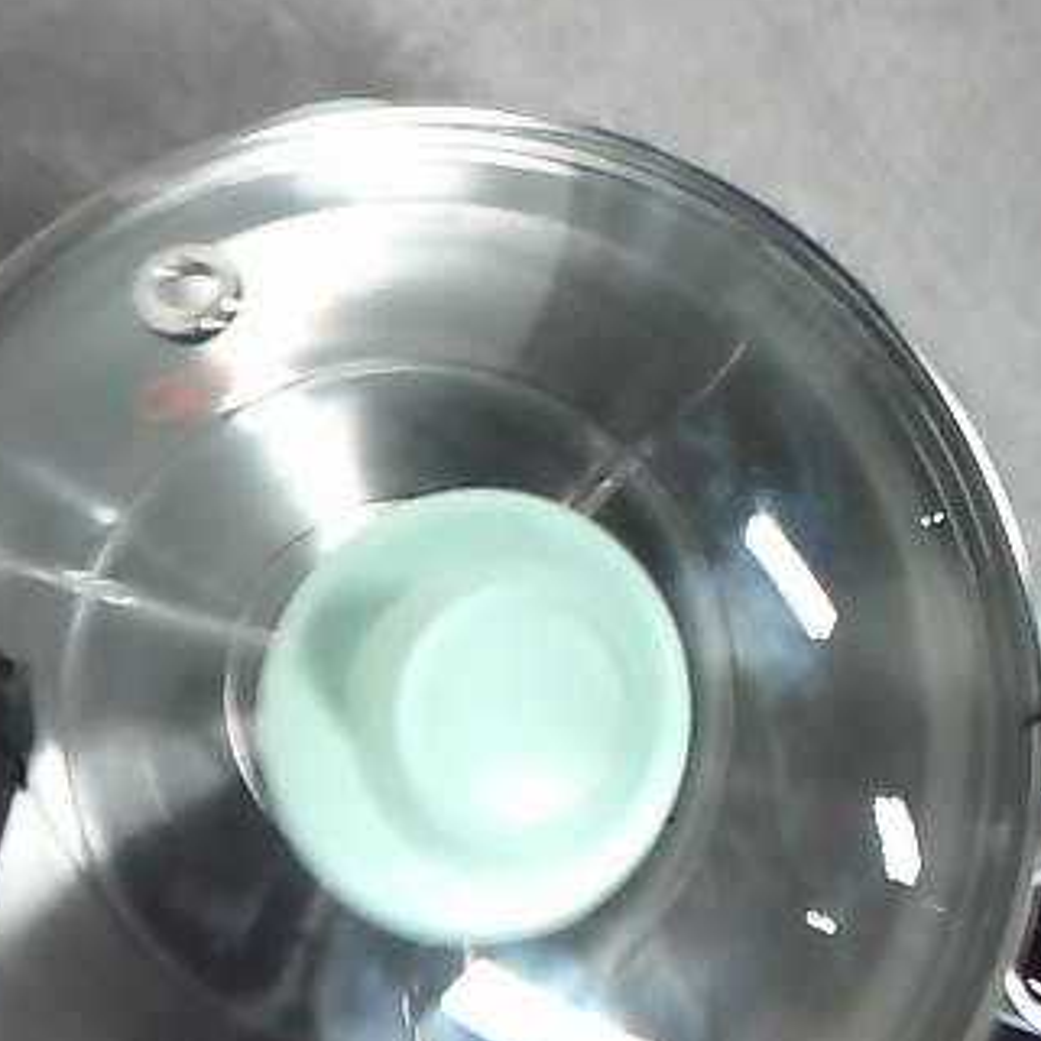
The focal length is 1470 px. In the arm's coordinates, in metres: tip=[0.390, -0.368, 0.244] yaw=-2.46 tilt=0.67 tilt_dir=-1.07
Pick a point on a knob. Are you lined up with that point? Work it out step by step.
Knob: at (471, 708)
Where the gripper would land if lowered straight down: (525, 708)
Offset right in the image ≈ -0.005 m
Offset up in the image ≈ 0.000 m
Image right, in the arm's axes = (cos(yaw), sin(yaw)) = (cos(-2.46), sin(-2.46)) = (-0.777, -0.630)
Image up, in the arm's axes = (-sin(yaw), cos(yaw)) = (0.630, -0.777)
Move = offset right * image right + offset up * image up = -0.005 * (-0.777, -0.630) + 0.000 * (0.630, -0.777) = (0.004, 0.003) m
New position = tip + move = (0.390, -0.368) + (0.004, 0.003) = (0.394, -0.365) m
Distance to move = sqrt(0.004^2 + 0.003^2) = 0.005 m
Lined up (within 0.02 m)? 0.005 < 0.02, so yes
